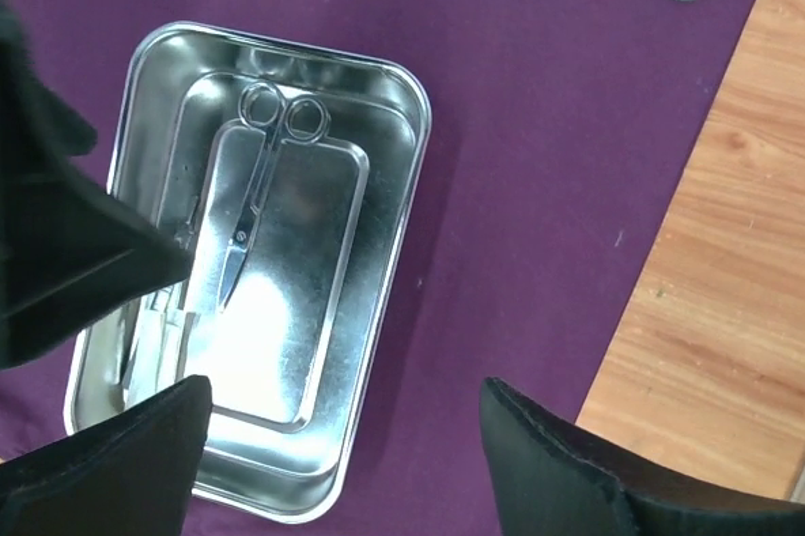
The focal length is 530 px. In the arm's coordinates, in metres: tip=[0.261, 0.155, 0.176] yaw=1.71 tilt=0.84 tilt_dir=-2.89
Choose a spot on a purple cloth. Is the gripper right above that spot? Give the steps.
Purple cloth: at (570, 101)
Where the gripper would land: (386, 346)
Offset right in the image ~ 0.100 m
Offset up in the image ~ 0.136 m
Image right, in the arm's axes = (cos(yaw), sin(yaw)) = (cos(1.71), sin(1.71)) = (-0.139, 0.990)
Image up, in the arm's axes = (-sin(yaw), cos(yaw)) = (-0.990, -0.139)
Move = offset right * image right + offset up * image up = 0.100 * (-0.139, 0.990) + 0.136 * (-0.990, -0.139) = (-0.149, 0.080) m
Goal = tip + move = (0.261, 0.155) + (-0.149, 0.080) = (0.112, 0.235) m
Distance to move = sqrt((-0.149)**2 + 0.080**2) = 0.169 m
Lined up (within 0.02 m)? 0.169 >= 0.02, so no
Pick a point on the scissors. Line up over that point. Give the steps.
Scissors: at (278, 124)
Where the gripper would land: (386, 346)
Offset right in the image ~ -0.064 m
Offset up in the image ~ 0.129 m
Image right, in the arm's axes = (cos(yaw), sin(yaw)) = (cos(1.71), sin(1.71)) = (-0.139, 0.990)
Image up, in the arm's axes = (-sin(yaw), cos(yaw)) = (-0.990, -0.139)
Move = offset right * image right + offset up * image up = -0.064 * (-0.139, 0.990) + 0.129 * (-0.990, -0.139) = (-0.119, -0.081) m
Goal = tip + move = (0.261, 0.155) + (-0.119, -0.081) = (0.142, 0.074) m
Distance to move = sqrt((-0.119)**2 + (-0.081)**2) = 0.144 m
Lined up before moving (within 0.02 m)? 0.144 >= 0.02, so no
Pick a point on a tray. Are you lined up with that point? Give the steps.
Tray: at (271, 154)
Where the gripper would land: (386, 346)
Offset right in the image ~ -0.068 m
Offset up in the image ~ 0.113 m
Image right, in the arm's axes = (cos(yaw), sin(yaw)) = (cos(1.71), sin(1.71)) = (-0.139, 0.990)
Image up, in the arm's axes = (-sin(yaw), cos(yaw)) = (-0.990, -0.139)
Move = offset right * image right + offset up * image up = -0.068 * (-0.139, 0.990) + 0.113 * (-0.990, -0.139) = (-0.102, -0.083) m
Goal = tip + move = (0.261, 0.155) + (-0.102, -0.083) = (0.159, 0.072) m
Distance to move = sqrt((-0.102)**2 + (-0.083)**2) = 0.132 m
Lined up (within 0.02 m)? 0.132 >= 0.02, so no
